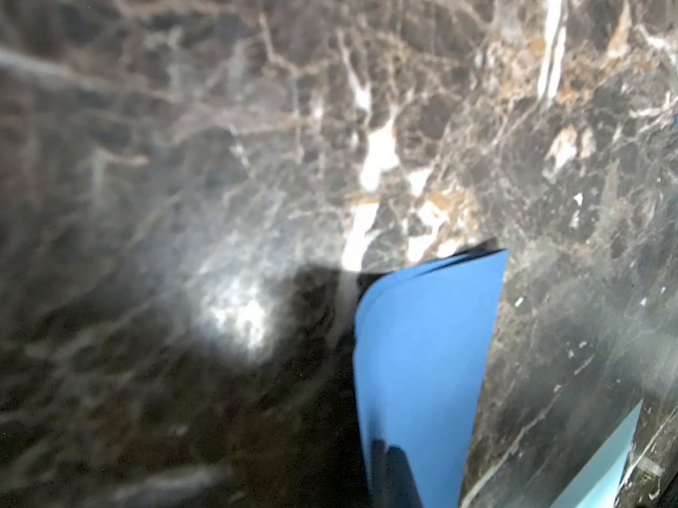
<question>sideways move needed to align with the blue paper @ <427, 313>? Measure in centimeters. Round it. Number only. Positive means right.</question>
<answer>1</answer>
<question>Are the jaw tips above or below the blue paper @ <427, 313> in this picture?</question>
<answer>below</answer>
